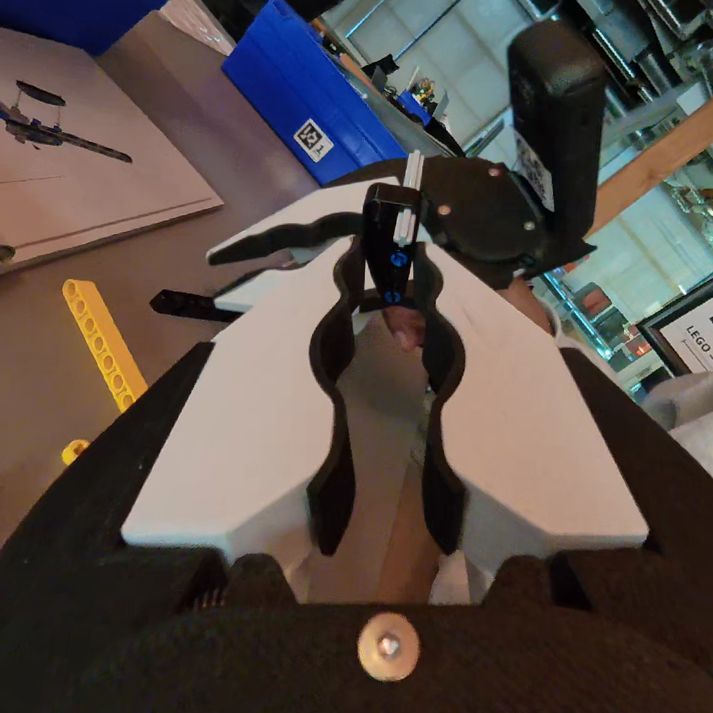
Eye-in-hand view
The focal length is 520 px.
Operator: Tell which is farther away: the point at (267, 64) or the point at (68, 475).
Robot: point at (267, 64)
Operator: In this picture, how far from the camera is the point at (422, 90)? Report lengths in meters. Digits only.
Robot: 2.531
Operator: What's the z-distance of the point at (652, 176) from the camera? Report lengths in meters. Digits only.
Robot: 2.596
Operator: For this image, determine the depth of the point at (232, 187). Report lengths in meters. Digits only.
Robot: 0.381
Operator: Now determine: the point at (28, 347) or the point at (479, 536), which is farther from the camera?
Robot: point at (28, 347)
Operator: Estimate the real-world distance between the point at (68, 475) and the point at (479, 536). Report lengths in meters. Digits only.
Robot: 0.057
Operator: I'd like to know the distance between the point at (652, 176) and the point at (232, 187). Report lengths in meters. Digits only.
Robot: 2.929
